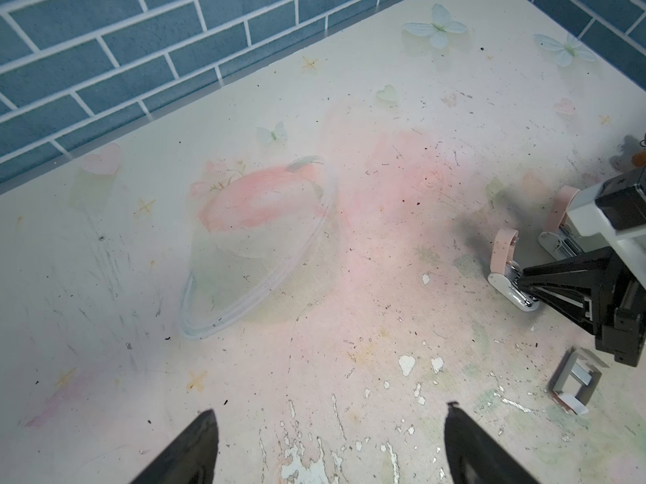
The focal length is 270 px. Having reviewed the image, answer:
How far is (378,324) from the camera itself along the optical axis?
0.313 meters

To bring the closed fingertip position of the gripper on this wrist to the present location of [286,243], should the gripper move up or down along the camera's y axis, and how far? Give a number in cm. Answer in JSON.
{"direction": "up", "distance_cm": 5.5}

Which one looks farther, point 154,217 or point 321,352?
point 154,217

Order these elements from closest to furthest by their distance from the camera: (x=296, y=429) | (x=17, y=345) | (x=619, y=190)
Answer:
(x=619, y=190) → (x=296, y=429) → (x=17, y=345)

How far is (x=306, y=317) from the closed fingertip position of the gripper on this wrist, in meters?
0.227

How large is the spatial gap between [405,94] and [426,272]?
0.283m

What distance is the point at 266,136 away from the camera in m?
0.412

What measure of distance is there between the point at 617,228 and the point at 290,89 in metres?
0.426

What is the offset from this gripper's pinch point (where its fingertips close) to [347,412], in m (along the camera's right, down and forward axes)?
(0.024, 0.112, 0.188)

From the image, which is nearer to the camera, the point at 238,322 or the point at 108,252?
the point at 238,322

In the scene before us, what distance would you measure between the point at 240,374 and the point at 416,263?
243 millimetres

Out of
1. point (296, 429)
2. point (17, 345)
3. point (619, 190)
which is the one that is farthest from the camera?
point (17, 345)

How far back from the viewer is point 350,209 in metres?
0.371

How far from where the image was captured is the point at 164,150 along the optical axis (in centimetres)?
39.7

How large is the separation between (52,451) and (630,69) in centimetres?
101.2

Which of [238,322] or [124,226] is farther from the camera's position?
[124,226]

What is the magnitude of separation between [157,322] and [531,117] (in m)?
0.605

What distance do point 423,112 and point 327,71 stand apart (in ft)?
0.553

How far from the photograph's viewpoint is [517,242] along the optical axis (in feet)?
1.180

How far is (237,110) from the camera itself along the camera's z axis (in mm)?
429

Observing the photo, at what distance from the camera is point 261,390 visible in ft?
0.930

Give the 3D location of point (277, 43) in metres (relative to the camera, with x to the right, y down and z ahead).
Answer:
(-0.078, -0.314, 0.494)

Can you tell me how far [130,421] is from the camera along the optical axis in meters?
0.270

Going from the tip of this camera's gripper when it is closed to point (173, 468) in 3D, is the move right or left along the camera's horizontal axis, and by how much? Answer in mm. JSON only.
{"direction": "left", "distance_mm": 39}

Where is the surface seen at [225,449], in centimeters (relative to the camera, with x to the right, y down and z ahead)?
(-9.8, 19.6, 26.2)

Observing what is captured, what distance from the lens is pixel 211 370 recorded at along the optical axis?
11.41 inches

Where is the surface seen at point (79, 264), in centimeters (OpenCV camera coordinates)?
(-29.1, 2.6, 33.2)
